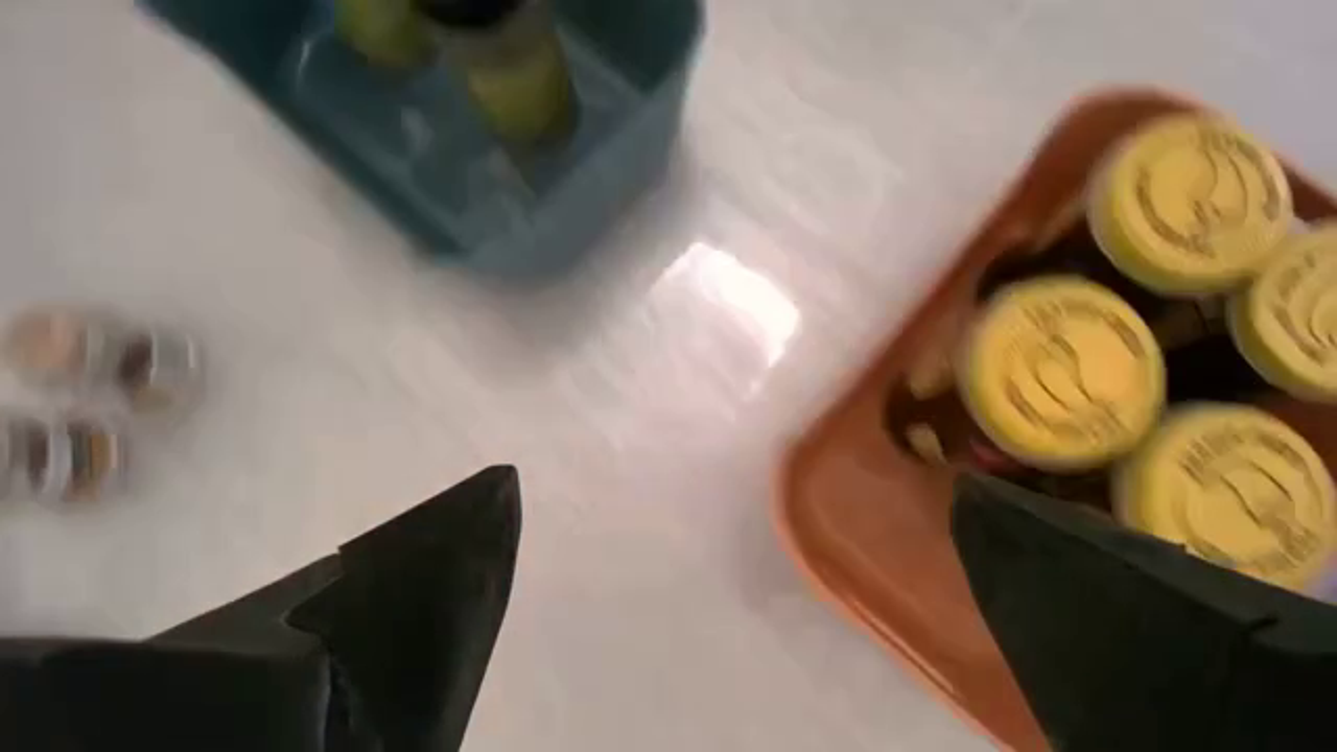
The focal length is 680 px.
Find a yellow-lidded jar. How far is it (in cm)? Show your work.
Location: (1191, 189)
Opposite edges: (1112, 155), (1266, 258)
Size in the image = √((1266 − 1112)² + (258 − 155)²) = 185 px
Actual size ≈ 5.0 cm
Distance = focal length × actual size ÷ size in the image = 680 × 5.0 ÷ 185 = 18.4 cm
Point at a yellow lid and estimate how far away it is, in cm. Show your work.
Location: (1060, 368)
Opposite edges: (975, 326), (1151, 422)
Size in the image = √((1151 − 975)² + (422 − 326)²) = 200 px
Actual size ≈ 5.1 cm
Distance = focal length × actual size ÷ size in the image = 680 × 5.1 ÷ 200 = 17.3 cm
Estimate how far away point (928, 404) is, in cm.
24.8
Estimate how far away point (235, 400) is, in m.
0.31
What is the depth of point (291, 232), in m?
0.32
